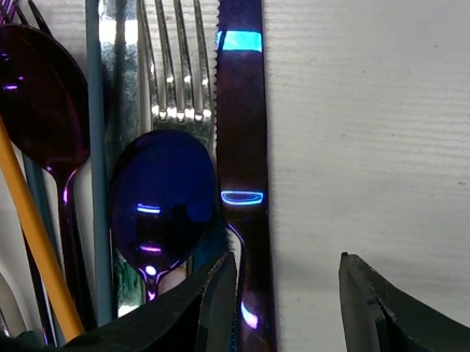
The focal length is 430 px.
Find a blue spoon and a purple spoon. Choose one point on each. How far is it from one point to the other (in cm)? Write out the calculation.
Blue spoon: pixel (161, 195), depth ≈ 15.5 cm
Purple spoon: pixel (31, 98), depth ≈ 14.5 cm
Difference in the image plane ≈ 5.4 cm
Depth difference = 15.5 - 14.5 = 1.0 cm
Total distance = √(difference in the image plane² + depth difference²) = √(5.4² + 1.0²) = 5.5 cm
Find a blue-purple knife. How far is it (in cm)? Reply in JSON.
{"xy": [244, 109], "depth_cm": 16.0}
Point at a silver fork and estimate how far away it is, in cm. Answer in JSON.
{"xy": [191, 113], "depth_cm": 16.2}
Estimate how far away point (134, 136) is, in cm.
16.3
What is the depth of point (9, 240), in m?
0.175
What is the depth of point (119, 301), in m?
0.171
